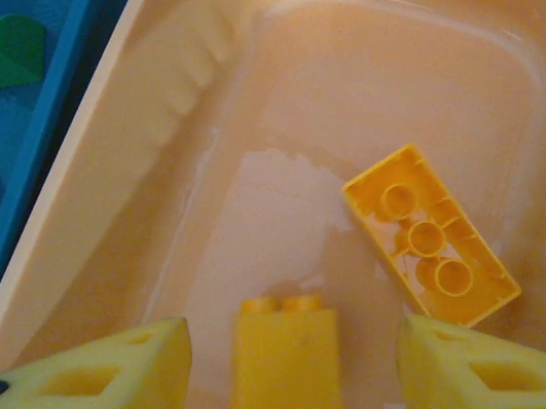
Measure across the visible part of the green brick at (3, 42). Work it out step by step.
Real span ≈ 3.5 cm
Edges: (3, 16), (3, 86)
Span in pixels = 86 - 16 = 70 px
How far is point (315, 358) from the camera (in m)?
0.14
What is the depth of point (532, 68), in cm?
17.1
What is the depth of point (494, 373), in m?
0.07
